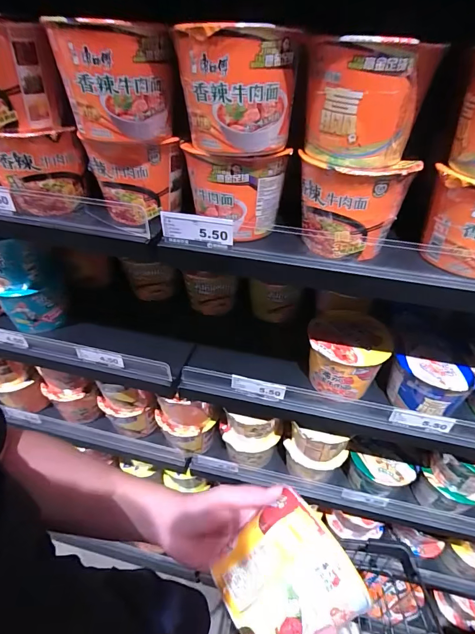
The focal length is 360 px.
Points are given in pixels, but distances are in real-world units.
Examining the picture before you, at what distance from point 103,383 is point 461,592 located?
0.96 metres

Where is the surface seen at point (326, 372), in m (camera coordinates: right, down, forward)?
(0.142, 0.089, 0.562)

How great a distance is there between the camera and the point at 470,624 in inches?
34.61

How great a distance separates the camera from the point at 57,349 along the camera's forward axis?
671mm

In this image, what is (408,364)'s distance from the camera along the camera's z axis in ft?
1.71

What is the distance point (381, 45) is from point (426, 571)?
3.425 feet

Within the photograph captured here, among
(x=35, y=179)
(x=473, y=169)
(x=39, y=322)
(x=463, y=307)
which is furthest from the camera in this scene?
(x=39, y=322)

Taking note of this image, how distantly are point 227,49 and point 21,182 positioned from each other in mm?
311

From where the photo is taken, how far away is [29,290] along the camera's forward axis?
2.149 ft

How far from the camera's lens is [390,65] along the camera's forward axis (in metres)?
0.31

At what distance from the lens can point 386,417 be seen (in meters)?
0.56

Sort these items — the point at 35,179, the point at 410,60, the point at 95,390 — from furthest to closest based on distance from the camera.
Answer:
1. the point at 95,390
2. the point at 35,179
3. the point at 410,60

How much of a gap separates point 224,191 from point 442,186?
241 mm

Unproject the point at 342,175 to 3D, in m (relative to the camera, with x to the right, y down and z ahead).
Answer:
(0.109, -0.146, 0.365)

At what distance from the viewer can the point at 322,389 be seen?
59.0cm

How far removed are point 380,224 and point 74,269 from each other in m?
0.59

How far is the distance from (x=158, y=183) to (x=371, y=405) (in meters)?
0.46

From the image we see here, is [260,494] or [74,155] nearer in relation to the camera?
[260,494]

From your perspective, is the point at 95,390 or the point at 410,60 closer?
the point at 410,60

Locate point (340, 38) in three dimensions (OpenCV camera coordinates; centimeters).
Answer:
(8.9, -24.1, 30.6)

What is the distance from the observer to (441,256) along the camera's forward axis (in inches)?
15.83

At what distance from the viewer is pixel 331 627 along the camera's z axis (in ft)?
0.98

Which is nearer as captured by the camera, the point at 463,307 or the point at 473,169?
the point at 473,169
